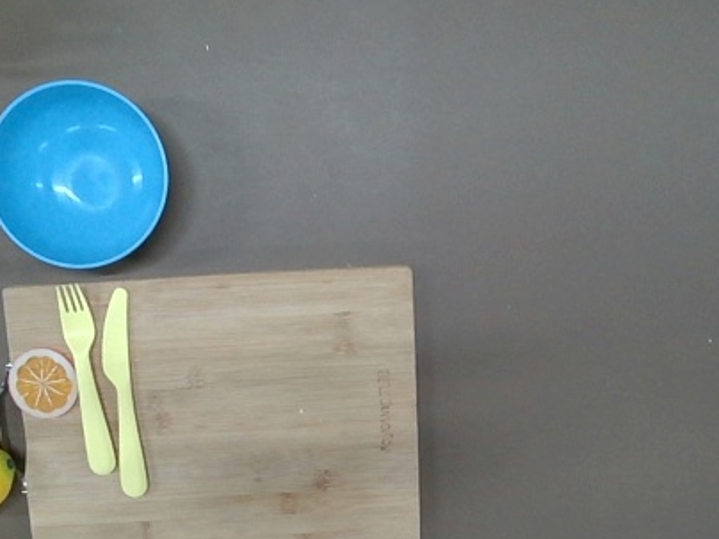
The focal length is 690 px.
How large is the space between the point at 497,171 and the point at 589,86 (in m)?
0.10

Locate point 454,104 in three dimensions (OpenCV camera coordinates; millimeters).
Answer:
(75, -130, 565)

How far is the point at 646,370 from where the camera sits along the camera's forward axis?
592 millimetres

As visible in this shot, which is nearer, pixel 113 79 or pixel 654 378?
pixel 113 79

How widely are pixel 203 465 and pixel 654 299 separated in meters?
0.40

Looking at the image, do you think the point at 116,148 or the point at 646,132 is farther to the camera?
the point at 646,132

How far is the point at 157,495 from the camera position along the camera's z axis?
55.4 centimetres

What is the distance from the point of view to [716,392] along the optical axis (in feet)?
1.96

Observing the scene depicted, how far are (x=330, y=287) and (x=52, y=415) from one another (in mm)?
249

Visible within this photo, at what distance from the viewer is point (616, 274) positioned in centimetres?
58.5

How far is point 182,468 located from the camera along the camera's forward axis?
0.55m

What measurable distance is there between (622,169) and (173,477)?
1.464 ft

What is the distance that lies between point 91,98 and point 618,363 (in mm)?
469

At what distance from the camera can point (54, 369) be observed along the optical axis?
0.54 meters

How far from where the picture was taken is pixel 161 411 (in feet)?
1.80

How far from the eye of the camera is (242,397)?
0.55 meters

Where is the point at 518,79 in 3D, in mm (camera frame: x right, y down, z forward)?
(125, -150, 569)

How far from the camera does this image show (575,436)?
590 millimetres

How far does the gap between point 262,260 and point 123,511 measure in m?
0.24

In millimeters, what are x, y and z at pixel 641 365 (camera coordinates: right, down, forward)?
(237, 82, 591)

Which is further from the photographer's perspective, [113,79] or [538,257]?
[538,257]
